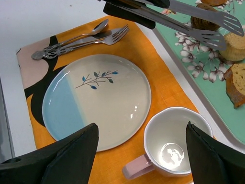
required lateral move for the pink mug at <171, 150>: Right
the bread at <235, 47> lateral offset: 17.4 centimeters right
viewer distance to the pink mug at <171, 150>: 31.1 centimeters
